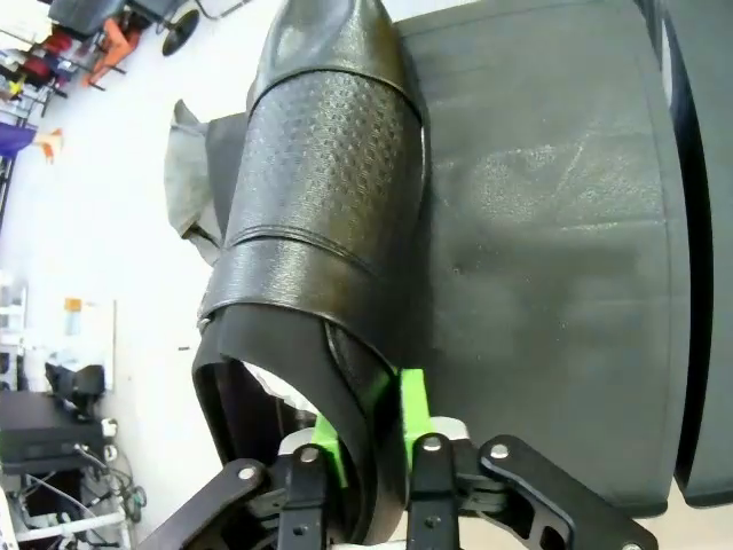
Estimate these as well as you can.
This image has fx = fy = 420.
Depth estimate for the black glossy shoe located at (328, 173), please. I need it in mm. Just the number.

138

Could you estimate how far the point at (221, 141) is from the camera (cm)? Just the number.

59.5

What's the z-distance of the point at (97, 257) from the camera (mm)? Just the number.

2237

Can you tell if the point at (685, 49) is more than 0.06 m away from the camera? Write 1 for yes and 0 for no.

1

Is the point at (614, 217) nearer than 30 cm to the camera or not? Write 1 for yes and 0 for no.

1

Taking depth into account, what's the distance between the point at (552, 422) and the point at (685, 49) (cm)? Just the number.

18.0

